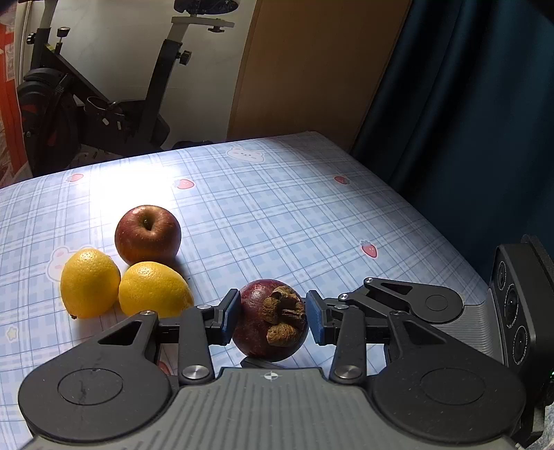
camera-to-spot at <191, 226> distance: 297 millimeters
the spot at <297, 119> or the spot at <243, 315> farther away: the spot at <297, 119>
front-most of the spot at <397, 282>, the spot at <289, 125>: the spot at <397, 282>
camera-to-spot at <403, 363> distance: 59 millimeters
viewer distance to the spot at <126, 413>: 41 millimeters
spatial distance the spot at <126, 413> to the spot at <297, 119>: 615 millimeters
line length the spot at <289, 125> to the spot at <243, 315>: 527 millimeters
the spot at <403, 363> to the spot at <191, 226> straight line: 275 millimeters
